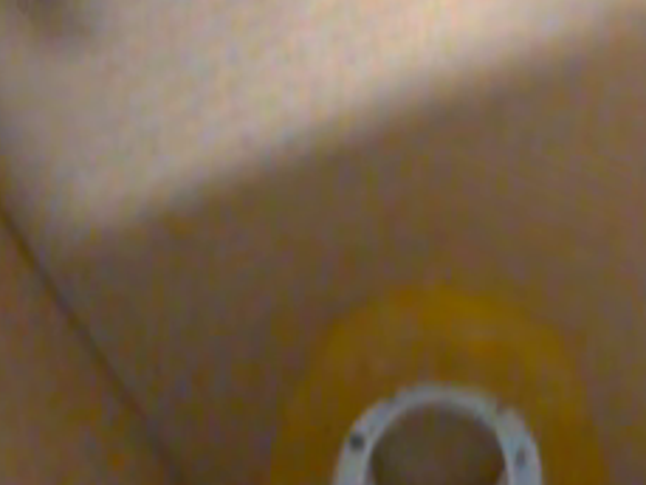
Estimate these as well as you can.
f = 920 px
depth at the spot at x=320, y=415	0.15m
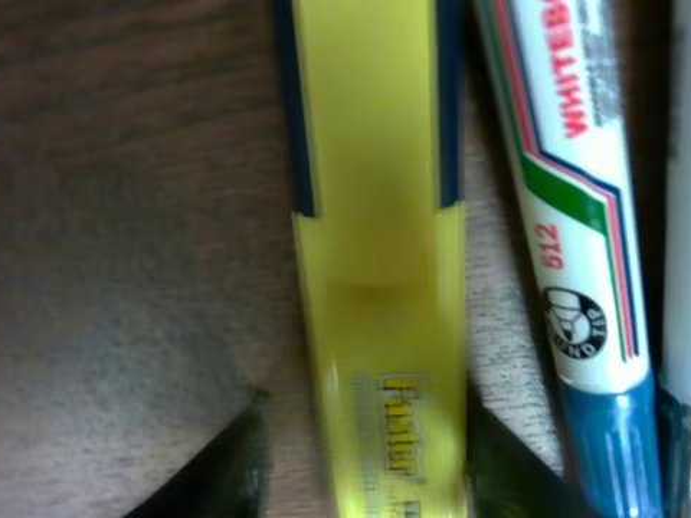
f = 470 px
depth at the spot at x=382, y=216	0.06m
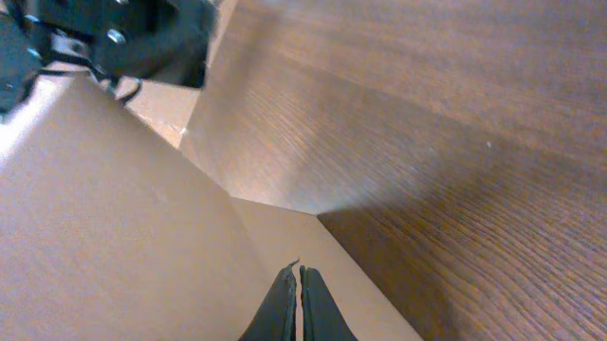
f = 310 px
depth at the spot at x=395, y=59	0.28m
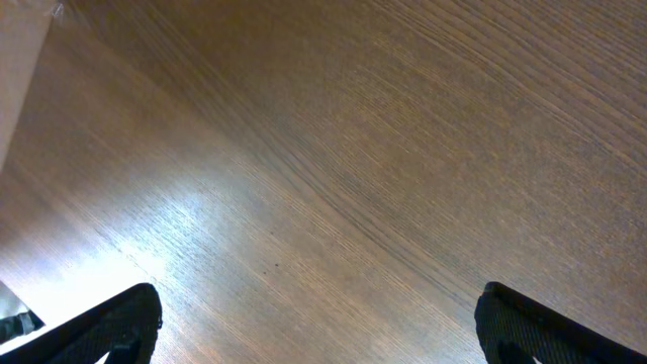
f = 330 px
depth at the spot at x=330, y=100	0.29m
